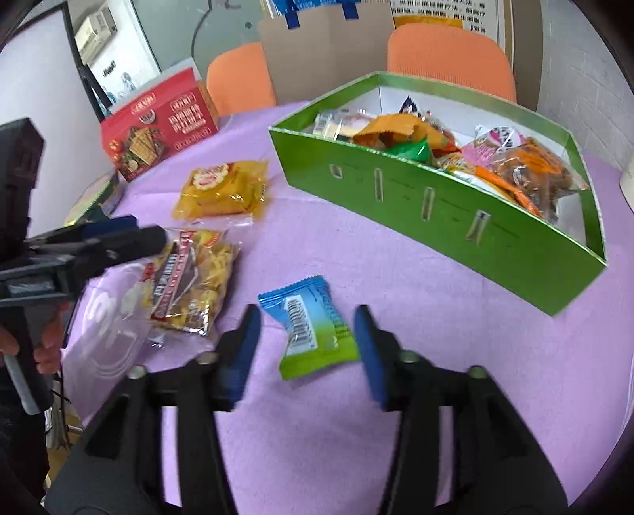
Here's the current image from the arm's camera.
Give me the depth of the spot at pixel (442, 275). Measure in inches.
That's 5.9 in.
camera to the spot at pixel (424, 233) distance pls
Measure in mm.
That's 159 mm.
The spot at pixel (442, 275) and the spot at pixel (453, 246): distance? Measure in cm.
Roughly 2.1 cm.
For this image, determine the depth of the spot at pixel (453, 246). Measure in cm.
Depth: 14.5 cm.
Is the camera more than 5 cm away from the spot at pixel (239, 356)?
Yep
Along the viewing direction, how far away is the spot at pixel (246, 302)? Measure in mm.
Estimated at 170 mm.
